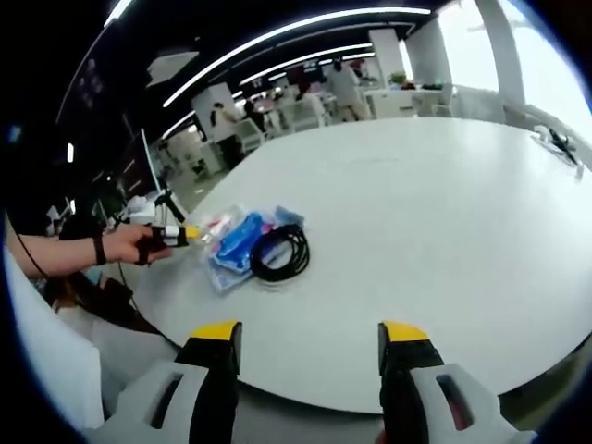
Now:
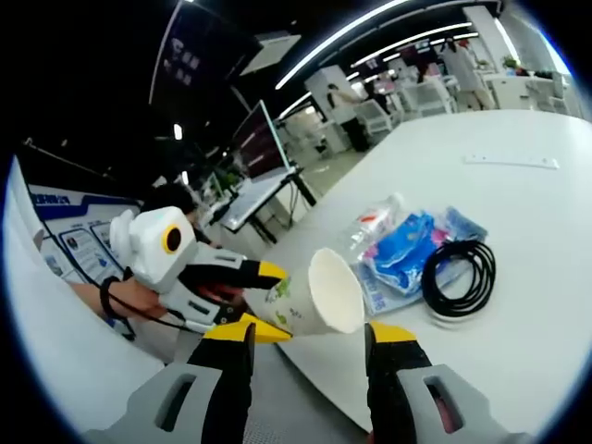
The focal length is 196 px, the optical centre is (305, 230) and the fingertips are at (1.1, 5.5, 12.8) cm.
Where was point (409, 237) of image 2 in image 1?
[243, 231]
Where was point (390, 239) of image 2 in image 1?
[230, 235]
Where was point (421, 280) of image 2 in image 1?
[251, 260]
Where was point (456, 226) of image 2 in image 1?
[280, 217]
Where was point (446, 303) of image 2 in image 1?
[272, 273]
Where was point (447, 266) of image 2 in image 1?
[272, 247]
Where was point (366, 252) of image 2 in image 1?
[213, 248]
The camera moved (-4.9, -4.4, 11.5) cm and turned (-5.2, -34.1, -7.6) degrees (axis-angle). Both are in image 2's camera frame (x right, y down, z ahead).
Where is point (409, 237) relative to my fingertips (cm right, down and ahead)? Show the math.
In image 1: (243, 231)
Lens distortion: too large to triangulate
Estimated depth: about 27.5 cm
Right of the camera: about 16.2 cm
Down from the camera: about 1.0 cm
From the fingertips = (right, down, depth) - fingertips = (16.2, 1.0, 27.5) - (1.1, 5.5, 12.8) = (15.1, -4.5, 14.7) cm
If I closed now, would that point be between the fingertips? no
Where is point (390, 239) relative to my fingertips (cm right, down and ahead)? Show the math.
In image 1: (230, 235)
Lens distortion: too large to triangulate
Estimated depth: about 29.8 cm
Right of the camera: about 13.9 cm
Down from the camera: about 1.4 cm
From the fingertips = (right, down, depth) - fingertips = (13.9, 1.4, 29.8) - (1.1, 5.5, 12.8) = (12.8, -4.1, 17.0) cm
If I closed now, would that point be between the fingertips? no
